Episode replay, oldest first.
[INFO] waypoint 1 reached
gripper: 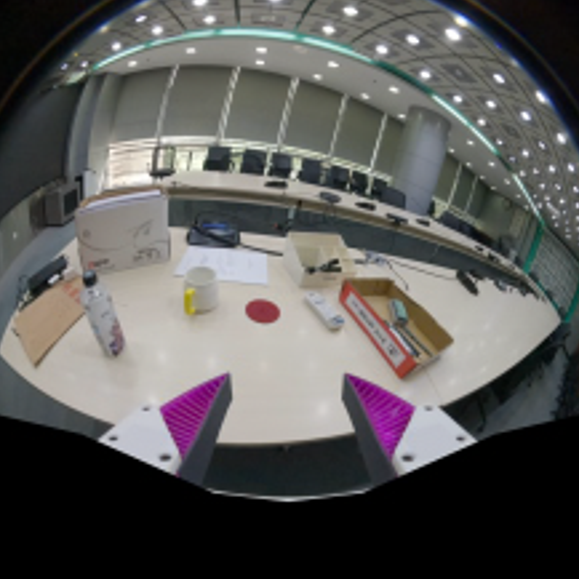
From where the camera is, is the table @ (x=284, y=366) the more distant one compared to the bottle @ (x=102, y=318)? yes
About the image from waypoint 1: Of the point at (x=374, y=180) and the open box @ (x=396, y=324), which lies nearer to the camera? the open box @ (x=396, y=324)
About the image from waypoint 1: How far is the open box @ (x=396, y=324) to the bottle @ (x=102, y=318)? around 757 millimeters
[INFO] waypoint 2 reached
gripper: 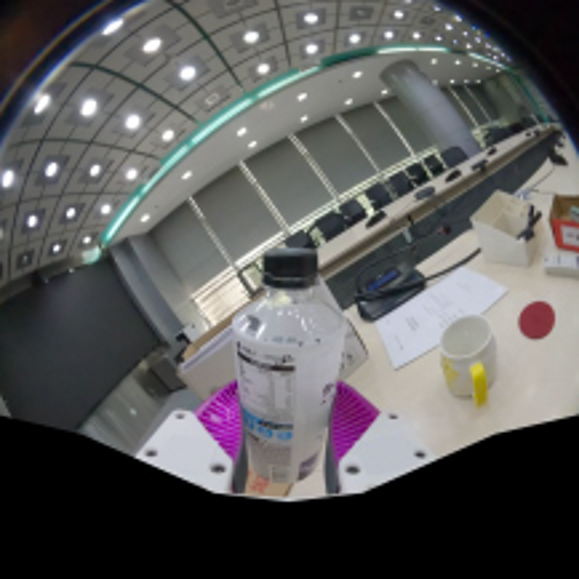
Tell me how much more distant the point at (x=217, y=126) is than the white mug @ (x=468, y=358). around 2444 millimeters
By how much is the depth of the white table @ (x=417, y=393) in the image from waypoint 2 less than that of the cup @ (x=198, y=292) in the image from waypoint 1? 217 millimeters
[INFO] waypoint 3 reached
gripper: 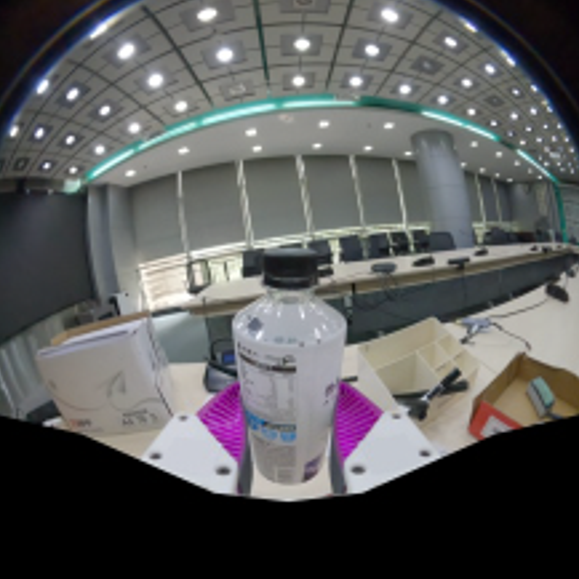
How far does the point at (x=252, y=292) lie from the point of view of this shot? around 1763 millimeters
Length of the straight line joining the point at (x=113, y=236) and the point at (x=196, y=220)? around 1892 millimeters
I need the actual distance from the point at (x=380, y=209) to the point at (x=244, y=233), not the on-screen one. around 3307 millimeters
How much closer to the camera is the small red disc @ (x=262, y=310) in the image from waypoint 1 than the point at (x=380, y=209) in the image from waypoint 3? 4583 millimeters
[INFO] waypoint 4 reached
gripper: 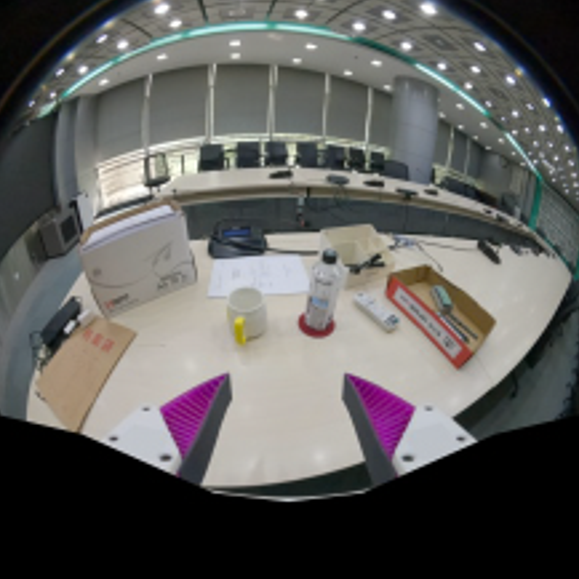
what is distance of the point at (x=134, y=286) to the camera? around 531 millimeters
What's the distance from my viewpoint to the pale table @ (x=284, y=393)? around 411 millimeters
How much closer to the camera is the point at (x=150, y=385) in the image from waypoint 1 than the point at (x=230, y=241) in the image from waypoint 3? 4479 millimeters
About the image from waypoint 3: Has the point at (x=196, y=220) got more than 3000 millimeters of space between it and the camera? yes
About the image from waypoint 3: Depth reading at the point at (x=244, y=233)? around 4848 millimeters
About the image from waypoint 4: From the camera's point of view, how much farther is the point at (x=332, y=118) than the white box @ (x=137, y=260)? around 3906 millimeters
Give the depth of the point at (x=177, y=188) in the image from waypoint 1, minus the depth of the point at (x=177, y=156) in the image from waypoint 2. -1144 millimeters
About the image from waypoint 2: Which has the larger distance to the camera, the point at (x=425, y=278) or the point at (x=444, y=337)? the point at (x=425, y=278)
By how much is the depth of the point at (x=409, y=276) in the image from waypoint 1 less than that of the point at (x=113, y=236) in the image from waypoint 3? 2583 millimeters
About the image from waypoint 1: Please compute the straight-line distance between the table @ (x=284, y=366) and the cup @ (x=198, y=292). around 257 millimeters
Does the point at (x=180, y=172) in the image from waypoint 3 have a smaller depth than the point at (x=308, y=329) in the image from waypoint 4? no
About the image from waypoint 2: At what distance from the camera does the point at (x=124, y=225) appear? around 3317 millimeters
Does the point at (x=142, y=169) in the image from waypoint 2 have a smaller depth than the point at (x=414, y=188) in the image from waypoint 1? yes
